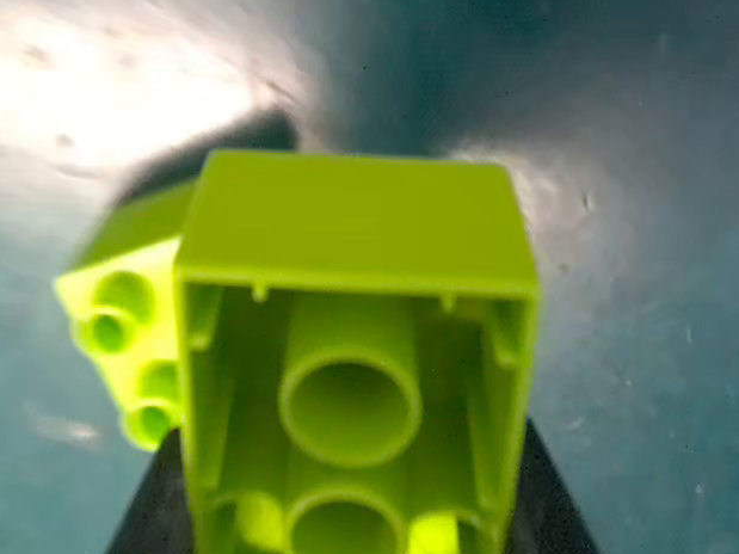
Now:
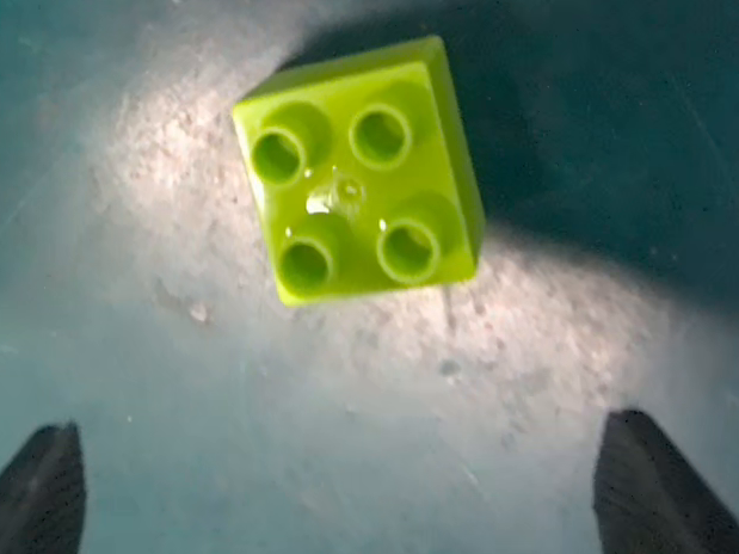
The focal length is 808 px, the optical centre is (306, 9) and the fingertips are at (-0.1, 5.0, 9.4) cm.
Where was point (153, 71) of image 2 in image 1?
out of view
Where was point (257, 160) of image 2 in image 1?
[90, 336]
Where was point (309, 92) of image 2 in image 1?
[128, 259]
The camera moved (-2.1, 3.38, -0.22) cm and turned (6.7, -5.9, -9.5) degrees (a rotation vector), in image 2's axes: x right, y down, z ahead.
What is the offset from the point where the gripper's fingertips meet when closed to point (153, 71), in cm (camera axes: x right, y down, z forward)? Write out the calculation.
In image 1: out of view, so can't triangulate
Depth by eye ≈ 15.0 cm
Right of the camera = (x - centre x) · depth / focal length = (153 - 306) · 15.0 / 808 = -2.8 cm
Down from the camera = (y - centre y) · depth / focal length = (71 - 9) · 15.0 / 808 = 1.2 cm
Offset = (right, down, depth) - fingertips = (-2.8, 1.2, 15.0) - (-0.1, 5.0, 9.4) = (-2.7, -3.8, 5.6) cm
Between the fingers? no
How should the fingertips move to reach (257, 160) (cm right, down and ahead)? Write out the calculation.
In image 1: (90, 336)
Lens distortion: small
With the camera's turn undone = (90, 336) rotated by (-6.7, 5.9, 9.5) degrees = (108, 406)
Parallax in y = 406 - 160 = 246 px
Pixels from centre = 406 - 9 = 397 px
Depth = (focal length · move down - pixels from centre · move ahead) / parallax = (808 · 3.38 - 397 · (-0.22)) / 246 = (2731.04 - (-87.34)) / 246 = 2818.38 / 246 = 11.5 cm
Right of the camera = (x - centre x) · depth / focal length = (257 - 306) · 11.5 / 808 = -0.7 cm
Down from the camera = (y - centre y) · depth / focal length = (160 - 9) · 11.5 / 808 = 2.1 cm
Offset = (right, down, depth) - fingertips = (-0.7, 2.1, 11.5) - (-0.1, 5.0, 9.4) = (-0.6, -2.9, 2.1) cm
Between the fingers? no
